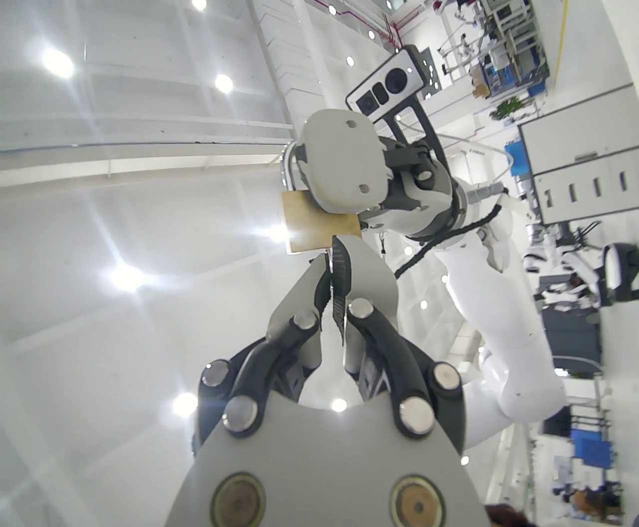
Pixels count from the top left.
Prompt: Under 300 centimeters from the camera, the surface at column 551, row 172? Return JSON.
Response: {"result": true}

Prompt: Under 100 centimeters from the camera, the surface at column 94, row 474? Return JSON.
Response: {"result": false}

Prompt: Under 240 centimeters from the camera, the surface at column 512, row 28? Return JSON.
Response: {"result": false}

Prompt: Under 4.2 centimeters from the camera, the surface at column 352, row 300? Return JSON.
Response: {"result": false}

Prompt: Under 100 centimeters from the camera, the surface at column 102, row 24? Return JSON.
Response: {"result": false}

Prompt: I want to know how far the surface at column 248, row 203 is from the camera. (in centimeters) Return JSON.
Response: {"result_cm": 334.8}

